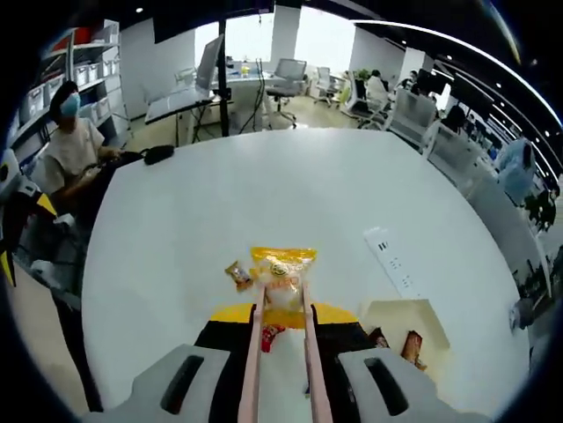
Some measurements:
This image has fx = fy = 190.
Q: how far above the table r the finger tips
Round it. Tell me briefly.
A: The drop is 5 in.
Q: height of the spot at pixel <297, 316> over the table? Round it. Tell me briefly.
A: It's 5 in up.
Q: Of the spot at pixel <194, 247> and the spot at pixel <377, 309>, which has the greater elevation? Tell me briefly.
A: The spot at pixel <377, 309> is higher.
